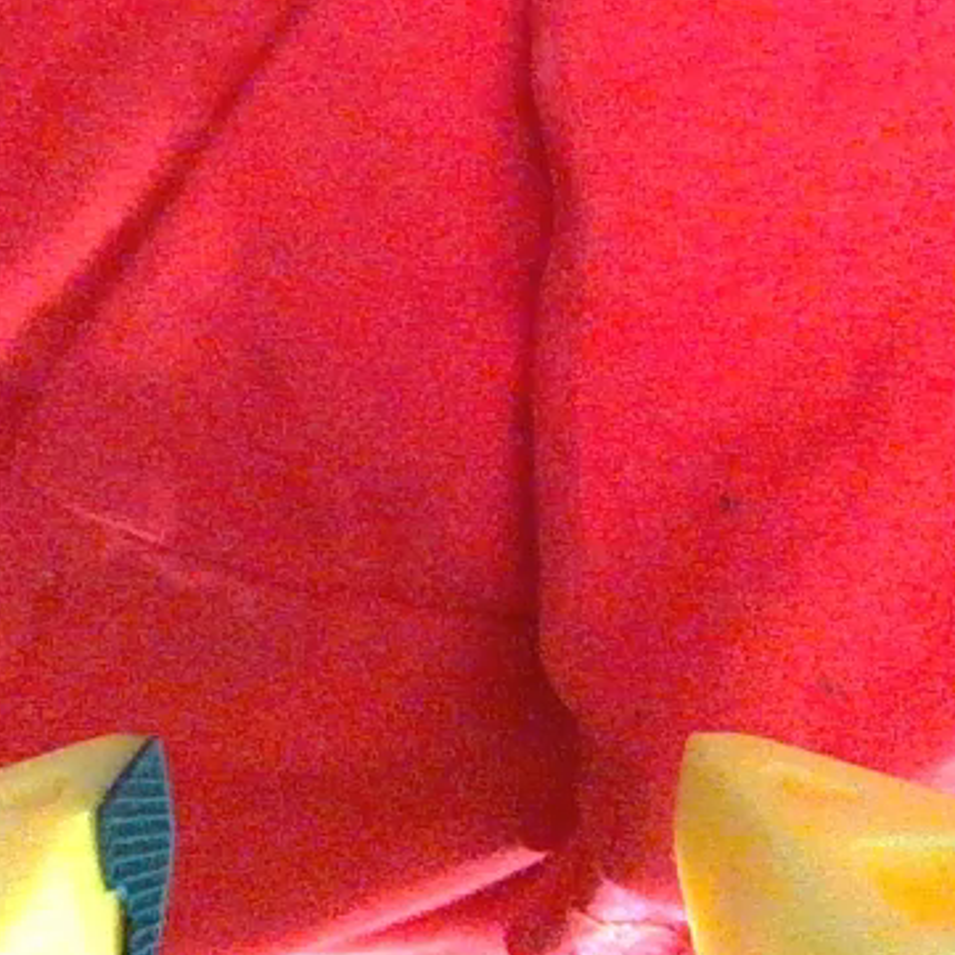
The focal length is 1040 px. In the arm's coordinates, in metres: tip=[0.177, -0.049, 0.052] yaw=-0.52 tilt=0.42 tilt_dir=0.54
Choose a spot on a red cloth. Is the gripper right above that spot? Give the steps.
Red cloth: pixel (421, 294)
Spot straight below the gripper: (364, 671)
Offset right in the picture ≈ 0.008 m
Offset up in the picture ≈ 0.045 m
Picture right, in the arm's axes = (cos(yaw), sin(yaw)) = (cos(-0.52), sin(-0.52)) = (0.868, -0.497)
Picture up, in the arm's axes = (-sin(yaw), cos(yaw)) = (0.497, 0.868)
Move = offset right × picture right + offset up × picture up = 0.008 × (0.868, -0.497) + 0.045 × (0.497, 0.868) = (0.029, 0.035) m
Target = tip + move = (0.177, -0.049) + (0.029, 0.035) = (0.206, -0.014) m
Length of the move = √(0.029² + 0.035²) = 0.045 m
Lined up (within 0.02 m)? 0.045 ≥ 0.02, so no
